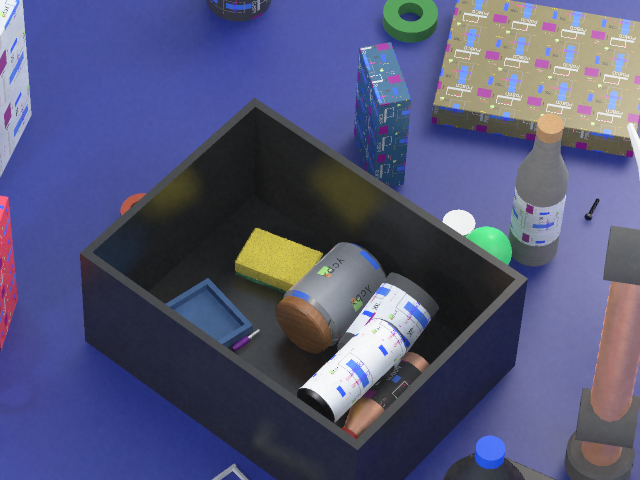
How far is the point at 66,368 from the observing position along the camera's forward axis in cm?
331.2

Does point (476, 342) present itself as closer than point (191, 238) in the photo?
Yes

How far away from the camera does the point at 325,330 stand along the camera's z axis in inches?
129.04

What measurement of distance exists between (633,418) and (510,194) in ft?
1.438

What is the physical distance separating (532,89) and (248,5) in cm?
37.5

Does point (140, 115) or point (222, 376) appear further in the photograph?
point (140, 115)

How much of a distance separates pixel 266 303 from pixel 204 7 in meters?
0.473

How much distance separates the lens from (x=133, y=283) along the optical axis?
10.427 feet

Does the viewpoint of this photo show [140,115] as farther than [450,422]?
Yes

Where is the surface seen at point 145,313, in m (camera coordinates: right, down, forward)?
(-0.194, 0.082, 3.187)

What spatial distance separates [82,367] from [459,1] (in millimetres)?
707

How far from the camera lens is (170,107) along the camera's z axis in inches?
139.89

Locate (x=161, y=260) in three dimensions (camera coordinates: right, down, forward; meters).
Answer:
(-0.185, 0.024, 3.360)

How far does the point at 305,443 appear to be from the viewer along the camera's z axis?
10.255 ft

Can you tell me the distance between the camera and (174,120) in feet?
11.617

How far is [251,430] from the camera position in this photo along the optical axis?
319.4 centimetres

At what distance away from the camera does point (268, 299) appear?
3377mm

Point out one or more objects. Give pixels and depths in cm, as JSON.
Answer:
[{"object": "sponge", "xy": [274, 260], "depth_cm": 337.7}, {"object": "bottle", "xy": [539, 197], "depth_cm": 331.6}]
